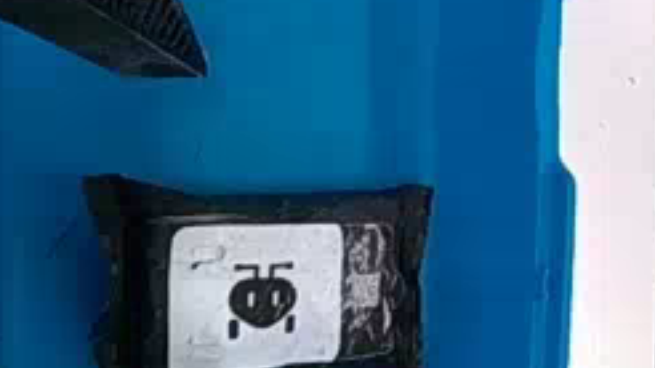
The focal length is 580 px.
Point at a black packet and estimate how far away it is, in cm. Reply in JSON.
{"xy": [264, 284], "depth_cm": 21.0}
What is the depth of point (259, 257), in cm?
20.8
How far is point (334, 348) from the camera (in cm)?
22.8
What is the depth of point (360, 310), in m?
0.24
